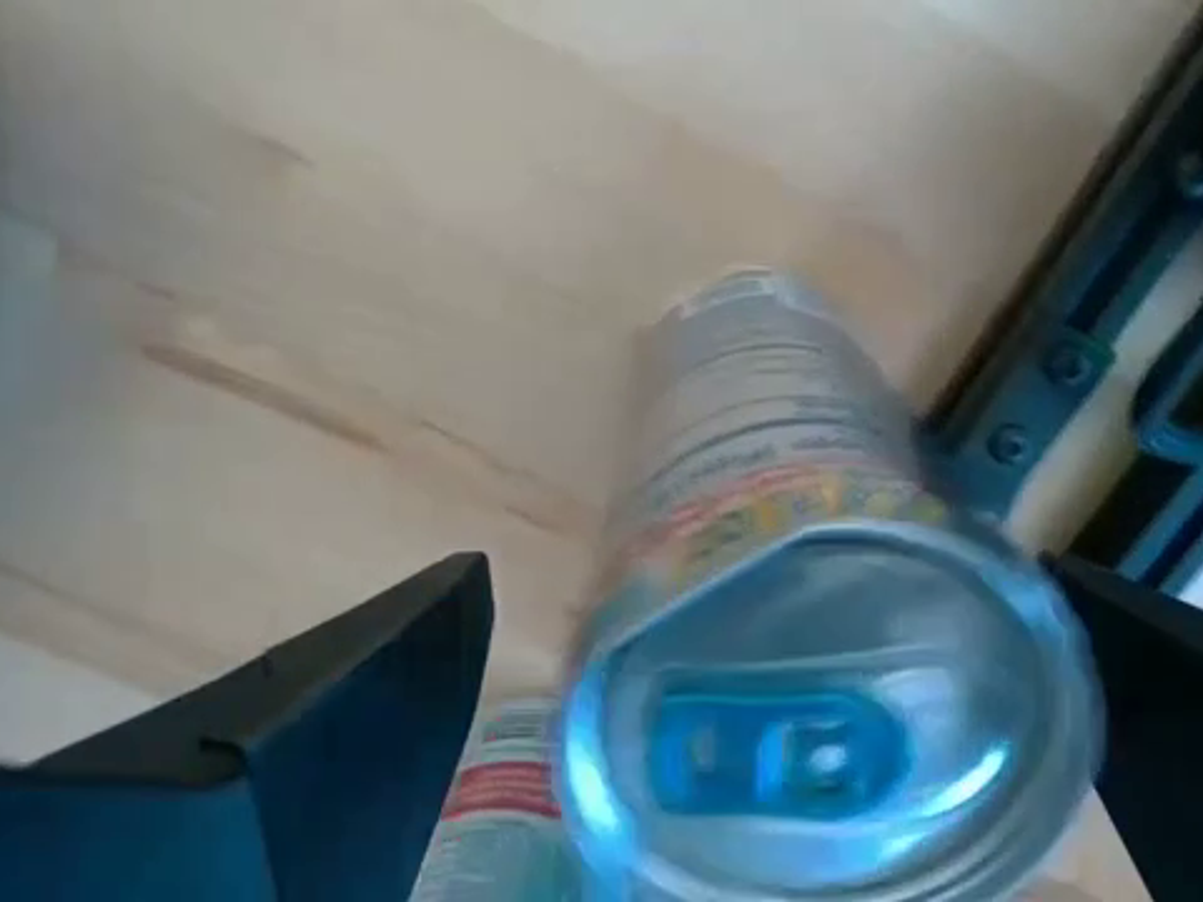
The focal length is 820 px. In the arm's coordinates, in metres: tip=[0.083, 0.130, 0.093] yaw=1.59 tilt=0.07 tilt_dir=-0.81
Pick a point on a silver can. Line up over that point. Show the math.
Silver can: pixel (828, 747)
Spot straight below the gripper: (776, 588)
Offset right in the picture ≈ 0.004 m
Offset up in the picture ≈ 0.000 m
Picture right, in the arm's axes = (cos(yaw), sin(yaw)) = (cos(1.59), sin(1.59)) = (-0.019, 1.000)
Picture up, in the arm's axes = (-sin(yaw), cos(yaw)) = (-1.000, -0.019)
Move = offset right × picture right + offset up × picture up = 0.004 × (-0.019, 1.000) + 0.000 × (-1.000, -0.019) = (0.000, 0.004) m
Target = tip + move = (0.083, 0.130) + (0.000, 0.004) = (0.083, 0.134) m
Length of the move = √(0.000² + 0.004²) = 0.004 m
Lined up before the move (within 0.02 m)? 0.004 < 0.02, so yes
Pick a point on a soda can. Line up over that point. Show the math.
Soda can: pixel (497, 860)
Spot straight below the gripper: (776, 588)
Offset right in the picture ≈ -0.056 m
Offset up in the picture ≈ -0.095 m
Picture right, in the arm's axes = (cos(yaw), sin(yaw)) = (cos(1.59), sin(1.59)) = (-0.019, 1.000)
Picture up, in the arm's axes = (-sin(yaw), cos(yaw)) = (-1.000, -0.019)
Move = offset right × picture right + offset up × picture up = -0.056 × (-0.019, 1.000) + (-0.095) × (-1.000, -0.019) = (0.096, -0.054) m
Target = tip + move = (0.083, 0.130) + (0.096, -0.054) = (0.179, 0.076) m
Length of the move = √(0.096² + (-0.054)²) = 0.110 m
Lined up before the move (within 0.02 m)? 0.110 ≥ 0.02, so no
